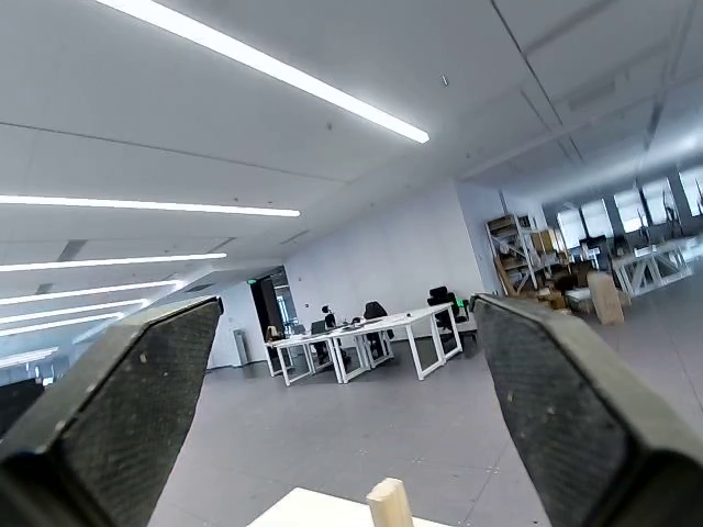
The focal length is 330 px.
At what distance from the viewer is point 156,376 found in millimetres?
69

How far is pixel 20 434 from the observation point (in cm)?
4.6

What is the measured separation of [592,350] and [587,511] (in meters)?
0.027

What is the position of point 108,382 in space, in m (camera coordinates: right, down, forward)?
(-0.040, 0.017, 0.056)

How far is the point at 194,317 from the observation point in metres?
0.087

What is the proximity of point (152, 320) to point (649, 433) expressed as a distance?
0.087 metres

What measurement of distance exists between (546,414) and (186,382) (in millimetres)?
80

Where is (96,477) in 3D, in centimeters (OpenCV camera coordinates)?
(-4.0, 3.1, 5.3)

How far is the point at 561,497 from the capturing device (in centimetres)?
6.1

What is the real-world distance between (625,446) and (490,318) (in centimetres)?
4.4

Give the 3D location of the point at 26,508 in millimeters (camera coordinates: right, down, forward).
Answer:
(-44, 31, 44)

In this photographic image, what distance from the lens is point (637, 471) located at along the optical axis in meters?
0.046

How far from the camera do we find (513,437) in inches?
3.14

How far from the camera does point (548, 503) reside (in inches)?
2.55

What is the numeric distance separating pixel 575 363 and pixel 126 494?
0.272ft

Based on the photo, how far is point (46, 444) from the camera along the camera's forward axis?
45 mm

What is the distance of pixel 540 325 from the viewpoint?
6.8cm
